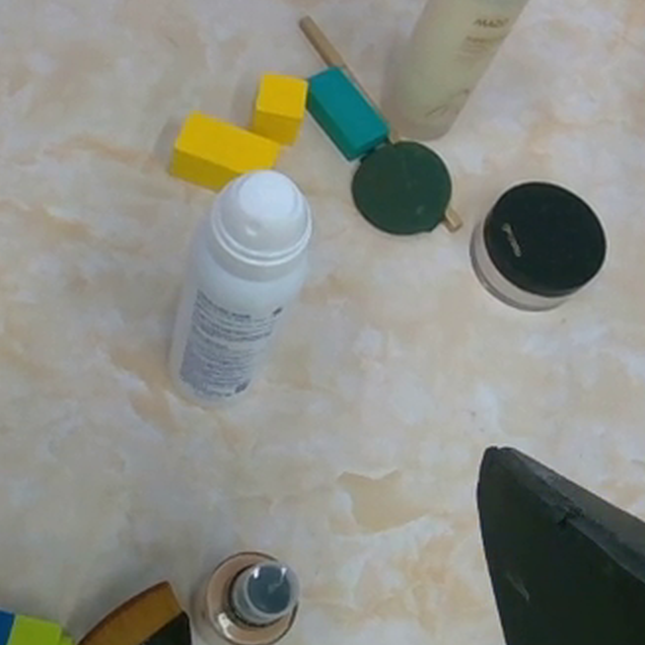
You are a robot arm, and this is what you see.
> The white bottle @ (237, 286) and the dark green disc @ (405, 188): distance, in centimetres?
19.9 cm.
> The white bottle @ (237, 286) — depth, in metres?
0.288 m.
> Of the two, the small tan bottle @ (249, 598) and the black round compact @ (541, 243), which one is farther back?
The black round compact.
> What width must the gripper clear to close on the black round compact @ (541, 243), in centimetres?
6.1 cm.
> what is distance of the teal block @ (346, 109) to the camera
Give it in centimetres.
46.1 cm.
